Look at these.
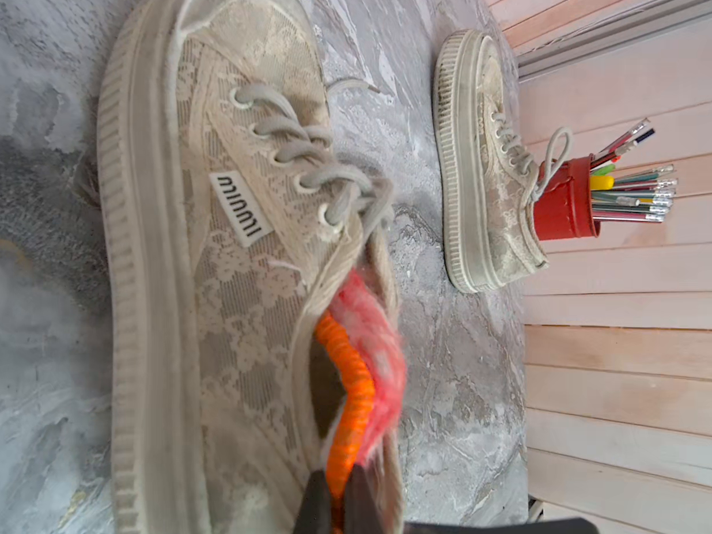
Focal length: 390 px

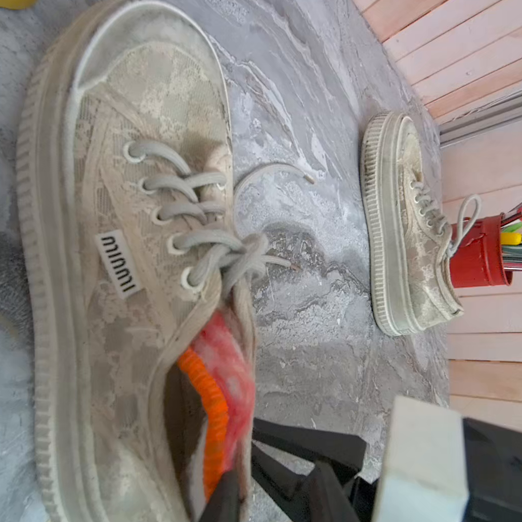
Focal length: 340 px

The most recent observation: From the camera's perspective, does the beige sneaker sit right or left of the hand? left
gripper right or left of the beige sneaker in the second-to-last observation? left
